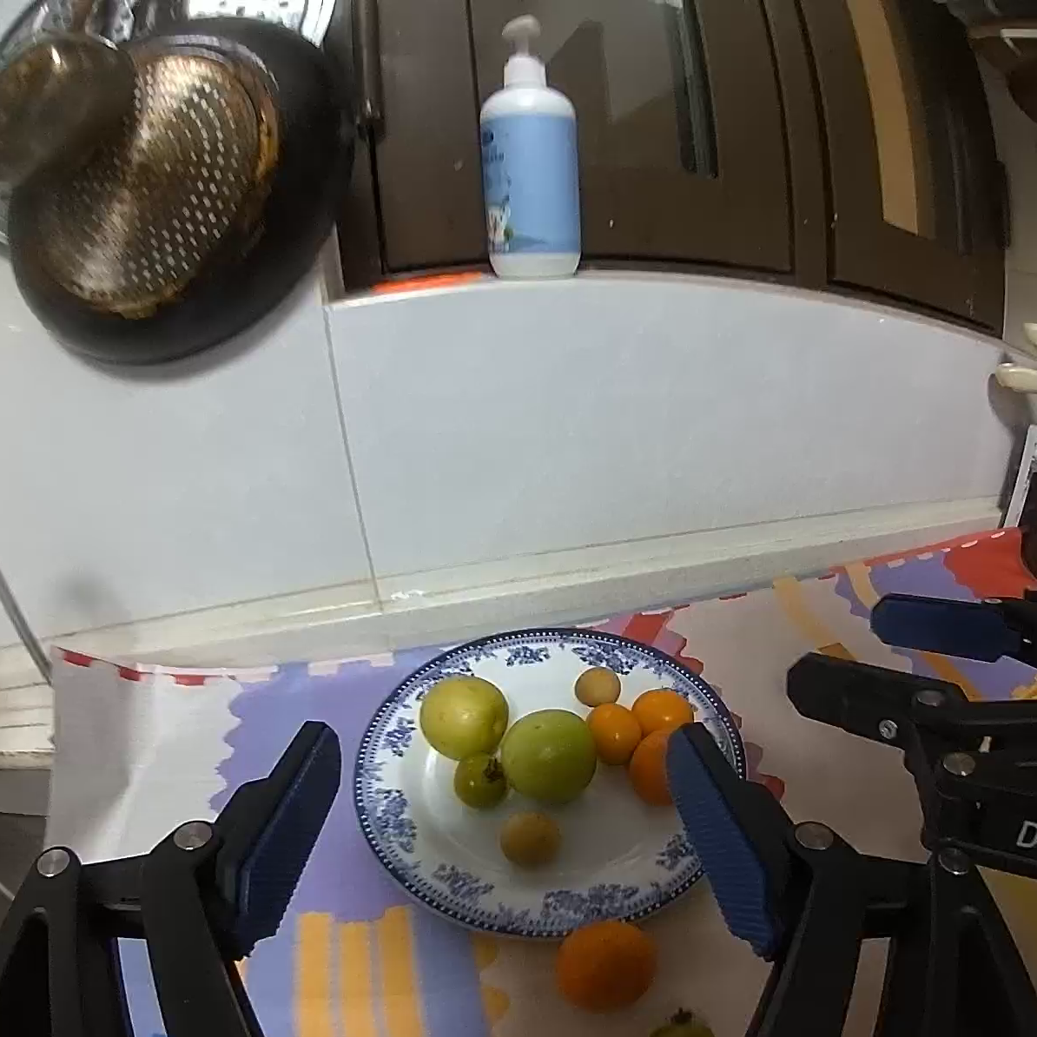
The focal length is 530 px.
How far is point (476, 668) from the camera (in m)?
0.354
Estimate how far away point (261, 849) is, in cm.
7.2
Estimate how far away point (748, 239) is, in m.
0.329
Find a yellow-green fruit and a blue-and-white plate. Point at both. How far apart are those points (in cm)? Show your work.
Yellow-green fruit: pixel (463, 715), depth ~ 27.5 cm
Blue-and-white plate: pixel (627, 856), depth ~ 23.2 cm
Gap in the image plane ~ 10.4 cm
Depth gap = 27.5 - 23.2 = 4.3 cm
Distance = sqrt(gap in the image plane**2 + depth gap**2) = sqrt(10.4**2 + 4.3**2) = 11.3 cm
